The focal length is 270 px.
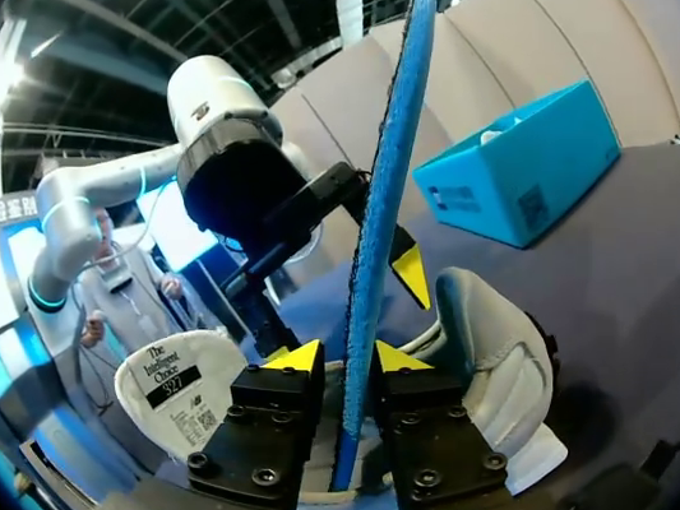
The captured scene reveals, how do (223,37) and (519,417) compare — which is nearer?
(519,417)

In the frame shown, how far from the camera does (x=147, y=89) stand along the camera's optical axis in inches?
121.93

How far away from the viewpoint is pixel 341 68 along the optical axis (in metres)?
1.55

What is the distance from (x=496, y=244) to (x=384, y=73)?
165.1 cm

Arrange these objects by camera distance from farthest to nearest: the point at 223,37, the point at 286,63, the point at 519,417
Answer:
the point at 286,63, the point at 223,37, the point at 519,417

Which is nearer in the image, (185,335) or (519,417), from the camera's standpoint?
(519,417)

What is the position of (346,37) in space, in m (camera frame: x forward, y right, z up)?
(4.216, 0.092, 4.473)

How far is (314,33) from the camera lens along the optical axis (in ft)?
13.82

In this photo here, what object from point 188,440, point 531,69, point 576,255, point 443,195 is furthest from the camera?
point 531,69

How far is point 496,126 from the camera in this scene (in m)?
0.55

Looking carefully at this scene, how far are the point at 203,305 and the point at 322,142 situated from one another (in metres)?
1.73

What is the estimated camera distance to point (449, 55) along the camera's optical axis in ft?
4.78

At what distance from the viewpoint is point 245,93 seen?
209mm

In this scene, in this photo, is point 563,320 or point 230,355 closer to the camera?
point 230,355

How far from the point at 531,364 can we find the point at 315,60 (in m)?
6.35

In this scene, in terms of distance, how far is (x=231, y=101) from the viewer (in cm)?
19.4

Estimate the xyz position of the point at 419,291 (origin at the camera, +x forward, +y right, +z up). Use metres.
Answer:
(0.152, 0.046, -0.022)

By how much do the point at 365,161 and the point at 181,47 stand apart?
4057 millimetres

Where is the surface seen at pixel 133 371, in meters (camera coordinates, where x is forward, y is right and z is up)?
(0.096, -0.104, -0.060)

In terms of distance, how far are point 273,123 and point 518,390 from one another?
259 mm

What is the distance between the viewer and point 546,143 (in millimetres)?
248

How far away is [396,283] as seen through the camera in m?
0.47

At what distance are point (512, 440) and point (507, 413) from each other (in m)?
0.02
